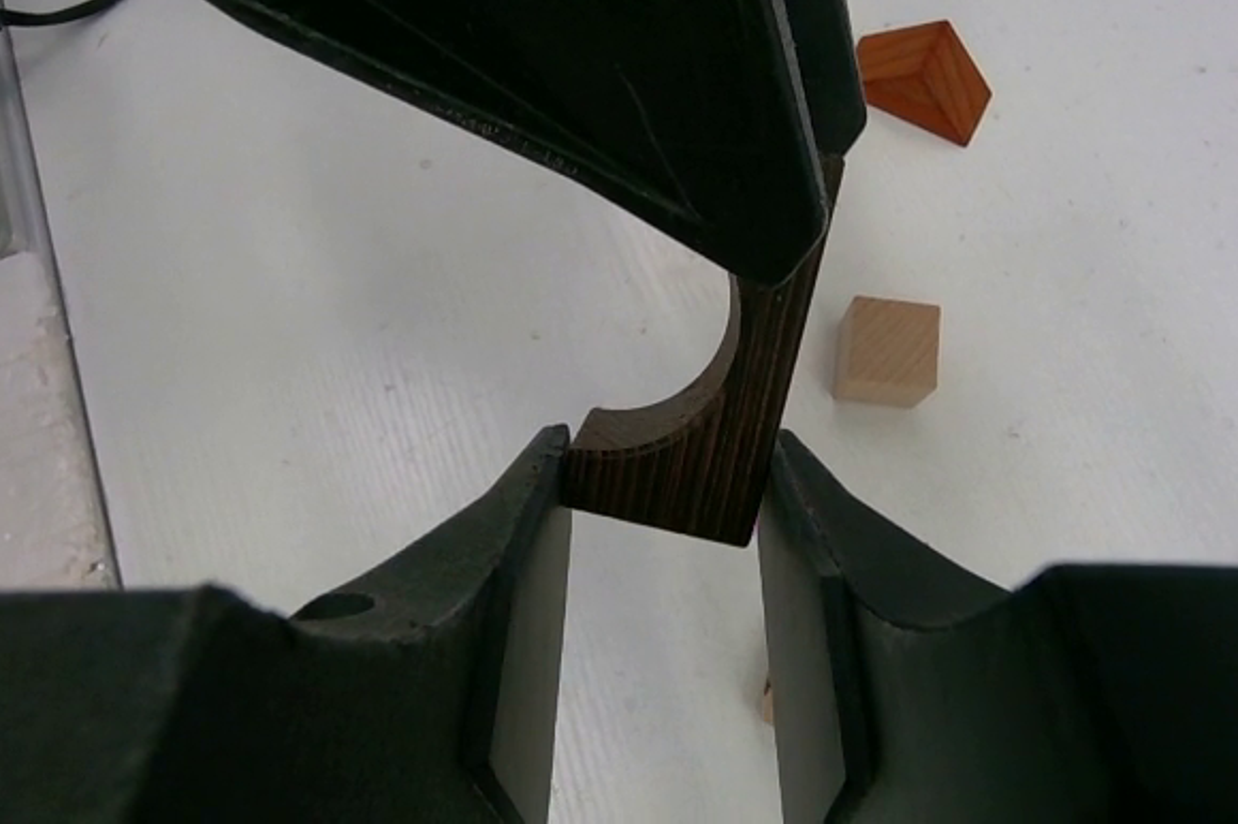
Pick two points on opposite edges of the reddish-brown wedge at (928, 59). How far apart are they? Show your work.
Real size ≈ 4.0 cm
Edges: (903, 119), (947, 19)
Size in pixels = √((947 - 903)² + (119 - 19)²) = 109 px
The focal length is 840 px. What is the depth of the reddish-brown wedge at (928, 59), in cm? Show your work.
Depth = focal length · real size / size in pixels = 840 · 4.0 / 109 = 30.8 cm
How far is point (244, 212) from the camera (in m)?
0.327
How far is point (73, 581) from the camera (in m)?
0.281
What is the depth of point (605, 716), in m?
0.266
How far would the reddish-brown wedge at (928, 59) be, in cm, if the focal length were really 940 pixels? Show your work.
Depth = focal length · real size / size in pixels = 940 · 4.0 / 109 = 34.5 cm
